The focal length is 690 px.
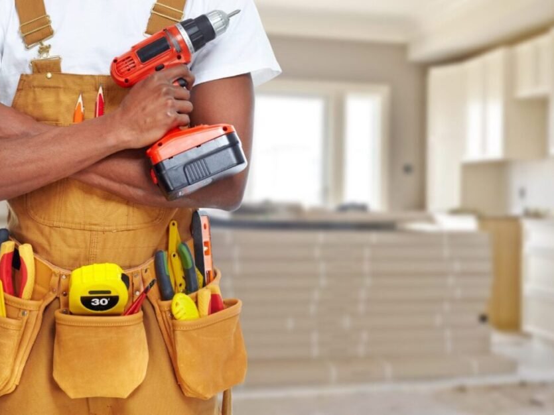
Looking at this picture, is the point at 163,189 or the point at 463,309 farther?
the point at 463,309

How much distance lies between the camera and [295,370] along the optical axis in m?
3.62

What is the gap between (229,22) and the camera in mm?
972

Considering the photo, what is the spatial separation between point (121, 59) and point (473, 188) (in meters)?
6.41

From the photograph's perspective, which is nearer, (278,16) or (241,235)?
(241,235)

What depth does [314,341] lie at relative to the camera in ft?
12.2

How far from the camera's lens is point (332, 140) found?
7.38m

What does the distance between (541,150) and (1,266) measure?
19.6 ft

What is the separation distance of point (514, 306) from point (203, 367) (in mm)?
5237

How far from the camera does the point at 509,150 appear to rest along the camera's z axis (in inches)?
244

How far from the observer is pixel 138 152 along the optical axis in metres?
0.93

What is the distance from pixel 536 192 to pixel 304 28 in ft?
9.17

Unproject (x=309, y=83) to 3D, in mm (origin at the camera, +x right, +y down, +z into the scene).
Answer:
(339, -1289, 7220)

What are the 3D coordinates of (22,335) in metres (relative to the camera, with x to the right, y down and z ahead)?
(-0.32, 0.16, 0.89)

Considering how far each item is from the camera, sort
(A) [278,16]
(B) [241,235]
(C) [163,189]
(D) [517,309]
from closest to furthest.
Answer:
1. (C) [163,189]
2. (B) [241,235]
3. (D) [517,309]
4. (A) [278,16]

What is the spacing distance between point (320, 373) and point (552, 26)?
154 inches

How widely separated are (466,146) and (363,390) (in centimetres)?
383

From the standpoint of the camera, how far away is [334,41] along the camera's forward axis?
7.31m

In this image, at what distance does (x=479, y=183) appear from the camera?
6932mm

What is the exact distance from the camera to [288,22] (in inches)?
275

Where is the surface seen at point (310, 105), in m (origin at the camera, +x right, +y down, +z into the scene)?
(0.36, -1.09, 7.41)

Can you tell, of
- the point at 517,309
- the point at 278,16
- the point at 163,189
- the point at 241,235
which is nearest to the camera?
the point at 163,189

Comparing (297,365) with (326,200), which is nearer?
(297,365)
